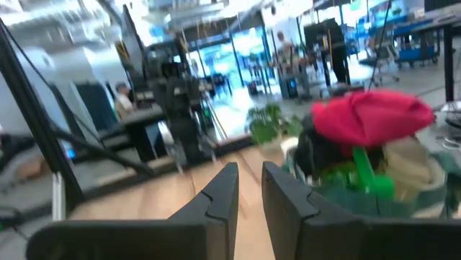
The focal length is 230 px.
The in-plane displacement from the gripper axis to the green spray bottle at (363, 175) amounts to 10.6 cm right and 5.1 cm down.
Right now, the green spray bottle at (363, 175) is 14.1 cm from the gripper tips.
